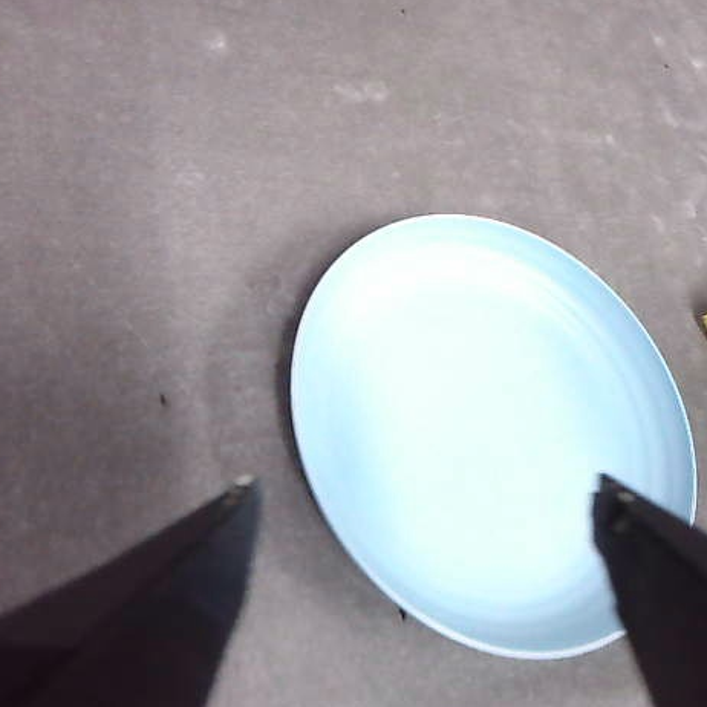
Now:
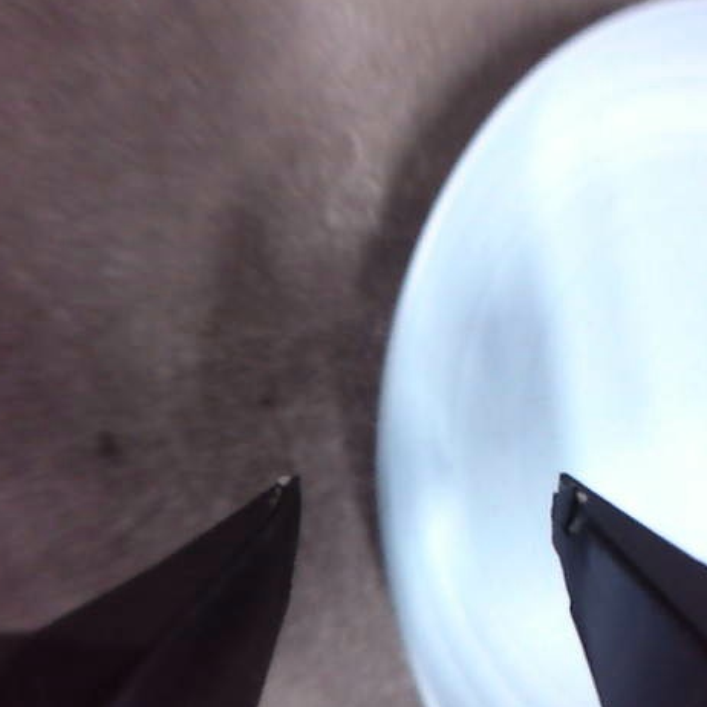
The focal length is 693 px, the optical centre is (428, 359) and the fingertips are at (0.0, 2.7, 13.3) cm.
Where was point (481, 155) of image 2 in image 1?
[335, 280]
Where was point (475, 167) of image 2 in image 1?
[332, 285]
